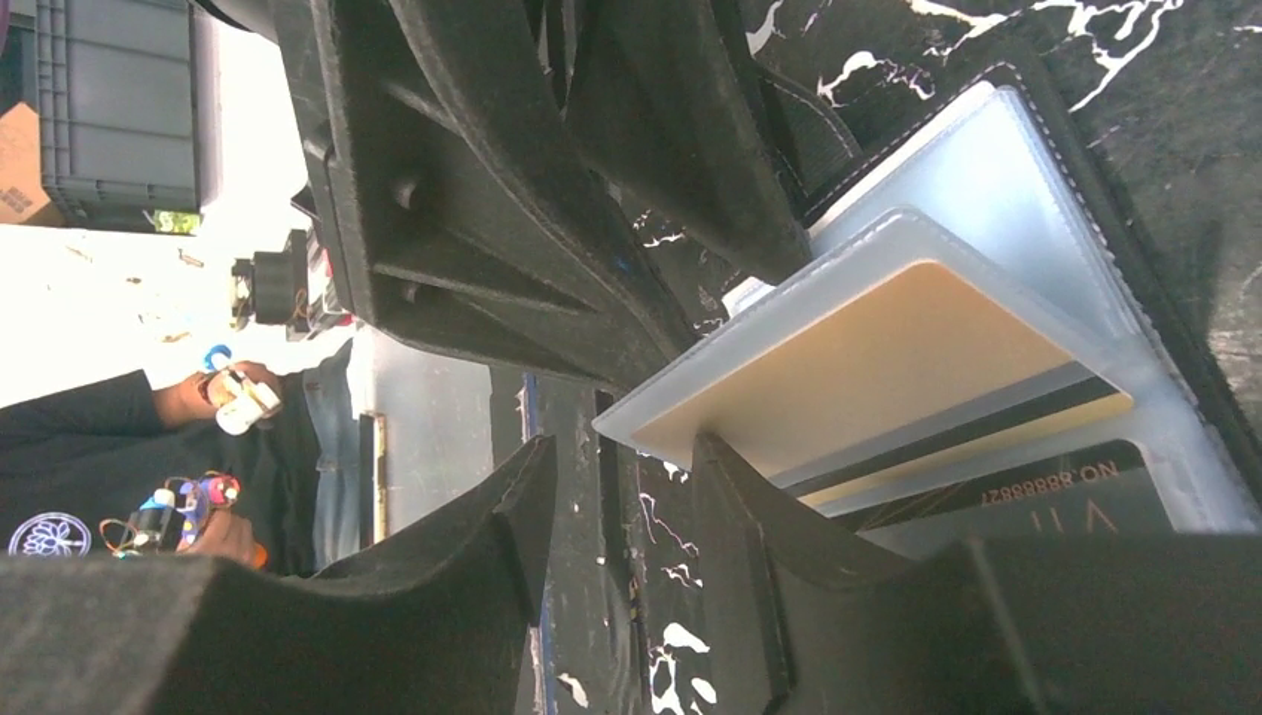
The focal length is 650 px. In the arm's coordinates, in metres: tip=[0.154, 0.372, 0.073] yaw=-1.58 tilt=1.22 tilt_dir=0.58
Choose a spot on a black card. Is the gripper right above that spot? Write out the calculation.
Black card: pixel (1079, 492)
Going straight down, the gripper lands at: (625, 446)
Gap right in the image ≈ 0.077 m
Gap up in the image ≈ -0.004 m
Image right, in the arm's axes = (cos(yaw), sin(yaw)) = (cos(-1.58), sin(-1.58)) = (-0.009, -1.000)
Image up, in the arm's axes = (-sin(yaw), cos(yaw)) = (1.000, -0.009)
Move = gap right × image right + gap up × image up = 0.077 × (-0.009, -1.000) + (-0.004) × (1.000, -0.009) = (-0.005, -0.077) m
Target = tip + move = (0.154, 0.372) + (-0.005, -0.077) = (0.149, 0.295) m
Distance to move = √((-0.005)² + (-0.077)²) = 0.077 m
Lined up (within 0.02 m)? 0.077 ≥ 0.02, so no
